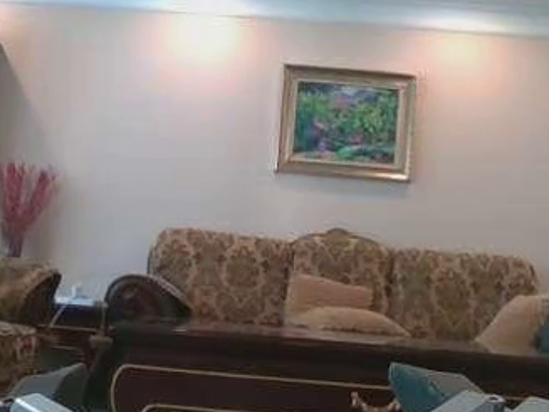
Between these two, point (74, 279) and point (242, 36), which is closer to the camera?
point (74, 279)

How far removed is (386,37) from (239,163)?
118.7 cm

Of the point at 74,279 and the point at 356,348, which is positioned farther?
the point at 74,279

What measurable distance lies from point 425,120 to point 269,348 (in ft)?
8.892

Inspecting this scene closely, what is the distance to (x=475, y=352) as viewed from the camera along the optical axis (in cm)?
170.0

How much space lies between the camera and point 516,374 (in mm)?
1716

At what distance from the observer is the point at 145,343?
1641 millimetres

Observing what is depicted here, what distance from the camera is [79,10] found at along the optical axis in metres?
3.996

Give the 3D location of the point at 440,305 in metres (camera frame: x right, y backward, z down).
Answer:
(0.858, -3.544, 0.520)

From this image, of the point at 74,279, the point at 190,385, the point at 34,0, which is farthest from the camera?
the point at 34,0

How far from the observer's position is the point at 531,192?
4.043m

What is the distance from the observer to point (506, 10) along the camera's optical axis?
420.8cm

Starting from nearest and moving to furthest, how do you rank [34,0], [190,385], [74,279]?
1. [190,385]
2. [74,279]
3. [34,0]

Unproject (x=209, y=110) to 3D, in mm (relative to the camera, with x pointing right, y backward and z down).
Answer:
(-398, -3966, -572)

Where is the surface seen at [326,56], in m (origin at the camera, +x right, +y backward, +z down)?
(0.305, -4.075, -0.900)

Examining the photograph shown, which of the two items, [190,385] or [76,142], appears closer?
[190,385]

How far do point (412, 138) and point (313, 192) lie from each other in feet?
2.202

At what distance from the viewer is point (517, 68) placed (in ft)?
13.635

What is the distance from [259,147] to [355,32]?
0.919 meters

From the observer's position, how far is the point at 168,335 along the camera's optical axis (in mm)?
1630

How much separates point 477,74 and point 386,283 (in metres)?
1.441

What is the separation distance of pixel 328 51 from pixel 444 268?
1465mm

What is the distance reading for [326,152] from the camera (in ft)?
13.073
